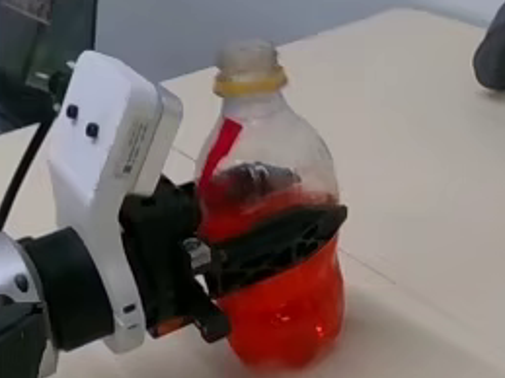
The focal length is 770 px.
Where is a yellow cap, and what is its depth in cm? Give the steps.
Location: (250, 69)
Edge pixels: (219, 69), (281, 69)
Span in pixels = 281 − 219 = 62 px
Real span ≈ 2.5 cm
Distance from the camera = focal length × real span ÷ span in pixels = 770 × 2.5 ÷ 62 = 31.0 cm
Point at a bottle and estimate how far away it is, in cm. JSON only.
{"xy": [264, 164], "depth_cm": 30.9}
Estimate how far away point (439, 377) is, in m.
0.351
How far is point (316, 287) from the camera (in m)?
0.347
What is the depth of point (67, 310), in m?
0.283
